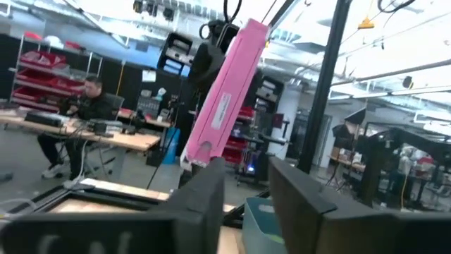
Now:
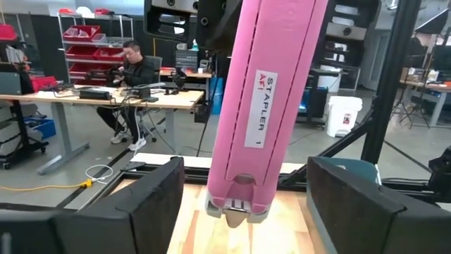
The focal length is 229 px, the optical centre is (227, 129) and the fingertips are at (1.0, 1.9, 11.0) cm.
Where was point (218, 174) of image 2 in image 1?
[193, 140]
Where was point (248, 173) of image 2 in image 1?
[209, 143]
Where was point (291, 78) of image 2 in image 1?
[237, 97]
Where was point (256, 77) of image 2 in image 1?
[222, 95]
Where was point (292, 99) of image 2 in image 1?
[236, 107]
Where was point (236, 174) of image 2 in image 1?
[203, 141]
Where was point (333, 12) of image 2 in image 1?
[262, 83]
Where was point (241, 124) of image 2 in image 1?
[211, 115]
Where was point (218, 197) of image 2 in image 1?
[190, 153]
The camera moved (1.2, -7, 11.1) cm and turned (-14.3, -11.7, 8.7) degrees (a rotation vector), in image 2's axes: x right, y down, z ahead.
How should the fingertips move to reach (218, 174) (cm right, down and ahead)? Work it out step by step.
Match in image 1: (193, 140)
Lens distortion: small
With the camera's turn undone = (193, 140) rotated by (14.3, 11.7, -8.7) degrees = (238, 84)
Shift in y = 84 - 174 = -90 px
Pixels from centre = 84 - 129 = -45 px
Depth = (focal length × move down - pixels from centre × move ahead) / shift = (229 × (-7) - (-45) × 11.1) / (-90) = (-1603 - (-499.5)) / (-90) = -1103.5 / (-90) = 12.3 cm
Right of the camera = (x - centre x) × depth / focal length = (218 - 227) × 12.3 / 229 = -0.5 cm
Down from the camera = (y - centre y) × depth / focal length = (174 - 129) × 12.3 / 229 = 2.4 cm
From the fingertips = (right, down, depth) - fingertips = (-0.5, 2.4, 12.3) - (1.0, 1.9, 11.0) = (-1.5, 0.5, 1.3) cm
Would the fingertips close on that exact spot? maybe
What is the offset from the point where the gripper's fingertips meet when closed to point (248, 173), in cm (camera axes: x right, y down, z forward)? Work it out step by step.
Match in image 1: (209, 143)
Lens distortion: small
With the camera's turn undone = (209, 143) rotated by (14.3, 11.7, -8.7) degrees = (254, 84)
Shift in y = 84 - 173 = -89 px
Pixels from centre = 84 - 129 = -45 px
Depth = (focal length × move down - pixels from centre × move ahead) / shift = (229 × (-7) - (-45) × 11.1) / (-89) = (-1603 - (-499.5)) / (-89) = -1103.5 / (-89) = 12.4 cm
Right of the camera = (x - centre x) × depth / focal length = (248 - 227) × 12.4 / 229 = 1.1 cm
Down from the camera = (y - centre y) × depth / focal length = (173 - 129) × 12.4 / 229 = 2.4 cm
From the fingertips = (right, down, depth) - fingertips = (1.1, 2.4, 12.4) - (1.0, 1.9, 11.0) = (0.1, 0.5, 1.4) cm
Would the fingertips close on that exact spot? maybe
